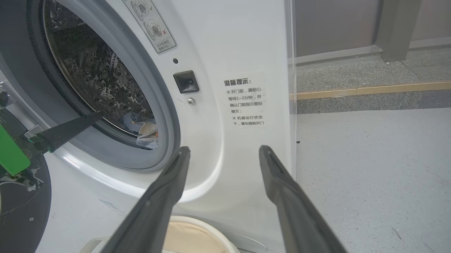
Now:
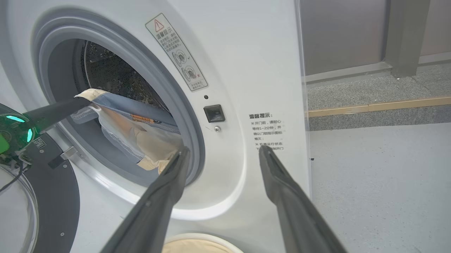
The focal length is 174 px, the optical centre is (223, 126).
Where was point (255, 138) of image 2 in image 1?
[232, 111]
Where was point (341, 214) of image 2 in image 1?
[323, 195]
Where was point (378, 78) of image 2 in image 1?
[368, 62]
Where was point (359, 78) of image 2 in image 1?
[349, 62]
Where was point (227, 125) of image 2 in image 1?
[201, 96]
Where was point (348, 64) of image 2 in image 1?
[339, 47]
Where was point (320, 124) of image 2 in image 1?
[307, 107]
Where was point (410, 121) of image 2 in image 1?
[395, 106]
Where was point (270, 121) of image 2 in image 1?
[249, 89]
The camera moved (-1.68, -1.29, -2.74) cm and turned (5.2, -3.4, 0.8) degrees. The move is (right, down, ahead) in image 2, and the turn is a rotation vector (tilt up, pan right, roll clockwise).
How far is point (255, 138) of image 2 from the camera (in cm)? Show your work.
In image 1: (232, 111)
Lens distortion: small
With the camera's turn undone = (232, 111) rotated by (-5.2, 3.4, -0.8) degrees = (242, 127)
Shift in x = 242 - 255 = -13 px
Pixels from centre = 242 - 223 = 19 px
Depth = (focal length * move right - pixels from centre * move ahead) / shift = (174 * (-1.68) - 19 * (-2.74)) / (-13) = (-292.32 - (-52.06)) / (-13) = -240.26 / (-13) = 18.5 cm
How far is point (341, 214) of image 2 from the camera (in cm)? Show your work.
In image 1: (323, 195)
Lens distortion: small
With the camera's turn undone = (323, 195) rotated by (-5.2, 3.4, -0.8) degrees = (343, 216)
Shift in x = 343 - 341 = 2 px, too small to triangulate
Depth by eye ≈ 50.8 cm
